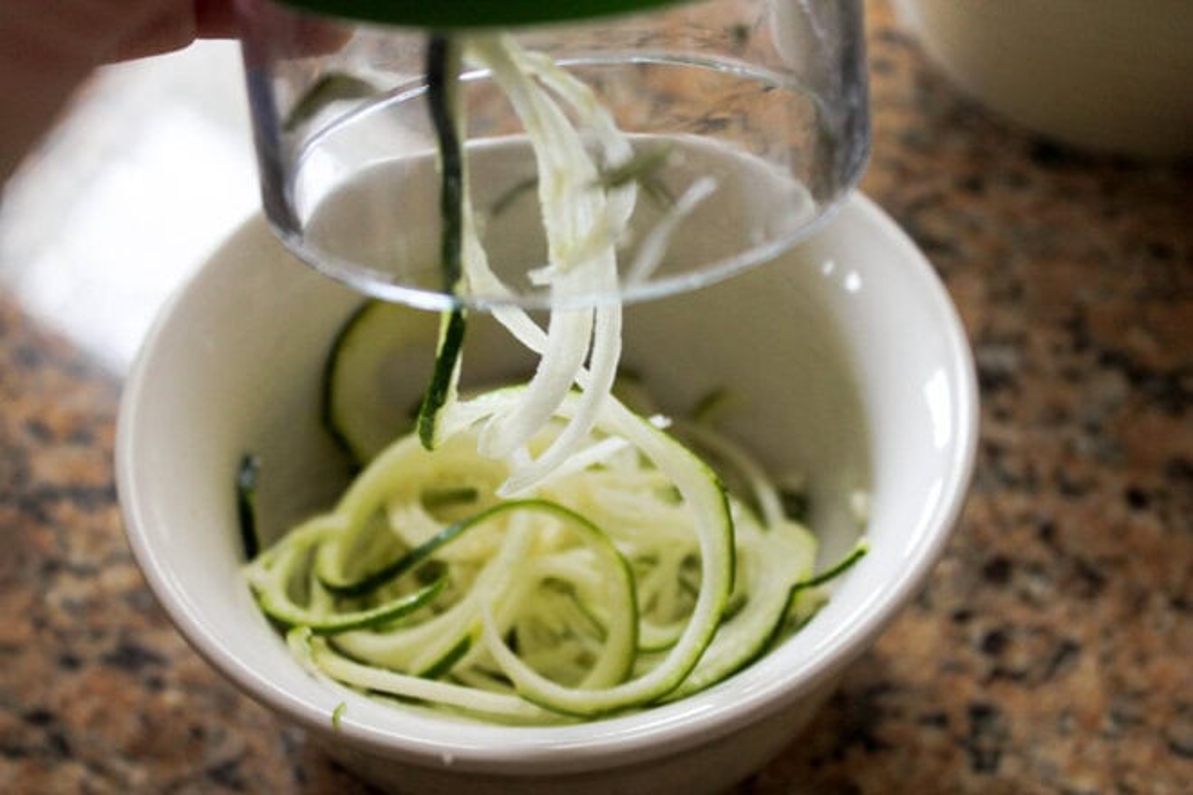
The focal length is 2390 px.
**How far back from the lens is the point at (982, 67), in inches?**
Its depth is about 22.3 in.

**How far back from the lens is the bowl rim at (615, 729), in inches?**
Its depth is about 15.1 in.

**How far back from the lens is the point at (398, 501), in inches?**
Its depth is about 18.6 in.

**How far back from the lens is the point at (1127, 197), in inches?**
Its depth is about 22.5 in.

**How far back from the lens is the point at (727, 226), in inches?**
Its depth is about 15.4 in.

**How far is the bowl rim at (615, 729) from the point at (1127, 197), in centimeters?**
24.7 cm

